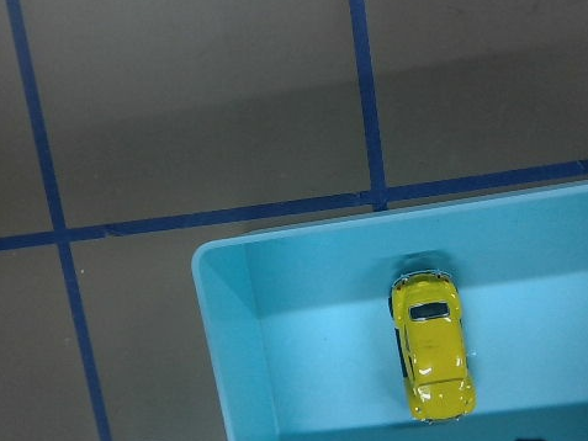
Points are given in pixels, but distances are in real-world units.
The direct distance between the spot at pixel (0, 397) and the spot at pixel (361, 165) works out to 34 centimeters.
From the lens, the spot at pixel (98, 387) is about 45 centimeters away.
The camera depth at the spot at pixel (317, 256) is 42 centimeters.
